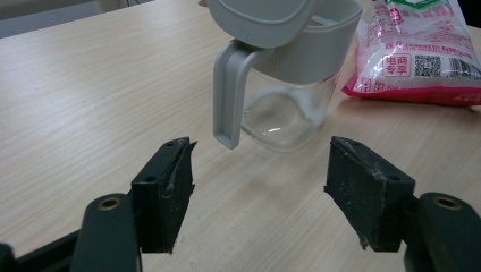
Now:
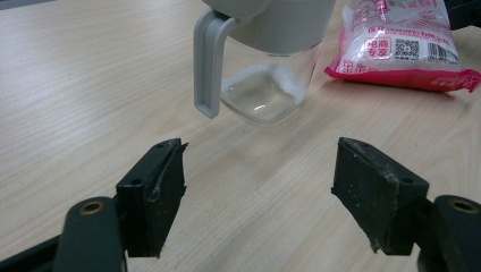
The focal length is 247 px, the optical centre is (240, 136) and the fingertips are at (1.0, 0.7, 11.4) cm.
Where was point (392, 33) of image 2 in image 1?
[412, 49]
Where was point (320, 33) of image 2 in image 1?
[340, 61]
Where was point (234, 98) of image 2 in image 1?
[250, 121]
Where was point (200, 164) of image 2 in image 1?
[221, 197]
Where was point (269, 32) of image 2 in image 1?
[290, 62]
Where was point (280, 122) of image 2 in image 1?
[300, 147]
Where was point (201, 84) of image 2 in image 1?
[220, 115]
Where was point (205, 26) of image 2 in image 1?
[226, 58]
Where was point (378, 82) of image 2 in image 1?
[397, 98]
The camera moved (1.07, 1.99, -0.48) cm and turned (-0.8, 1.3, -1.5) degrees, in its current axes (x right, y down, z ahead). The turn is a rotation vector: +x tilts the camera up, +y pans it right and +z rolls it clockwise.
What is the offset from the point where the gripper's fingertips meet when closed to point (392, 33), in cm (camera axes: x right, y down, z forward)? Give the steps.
Same point in image 1: (412, 49)
Lens distortion: small
With the camera's turn undone = (412, 49) rotated by (0.8, -1.3, 1.5) degrees = (407, 51)
Disparity in y = 51 - 33 = 18 px
Pixels from centre = 51 - 136 = -85 px
Depth = (focal length * move down - pixels from centre * move ahead) / disparity = (247 * 1.99 - (-85) * (-0.48)) / 18 = (491.53 - 40.8) / 18 = 450.73 / 18 = 25.0 cm
Right of the camera: about 15.5 cm
Down from the camera: about -10.5 cm
Offset = (right, down, depth) - fingertips = (15.5, -10.5, 25.0) - (1.0, 0.7, 11.4) = (14.5, -11.2, 13.6) cm
Between the fingers? no
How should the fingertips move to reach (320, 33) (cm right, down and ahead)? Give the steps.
Same point in image 1: (340, 61)
Lens distortion: small
With the camera's turn undone = (340, 61) rotated by (0.8, -1.3, 1.5) degrees = (336, 60)
Disparity in y = 60 - 33 = 27 px
Pixels from centre = 60 - 136 = -76 px
Depth = (focal length * move down - pixels from centre * move ahead) / disparity = (247 * 1.99 - (-76) * (-0.48)) / 27 = (491.53 - 36.48) / 27 = 455.05 / 27 = 16.9 cm
Right of the camera = (x - centre x) * depth / focal length = (320 - 240) * 16.9 / 247 = 5.5 cm
Down from the camera = (y - centre y) * depth / focal length = (33 - 136) * 16.9 / 247 = -7.0 cm
Offset = (right, down, depth) - fingertips = (5.5, -7.0, 16.9) - (1.0, 0.7, 11.4) = (4.5, -7.7, 5.5) cm
Between the fingers? no
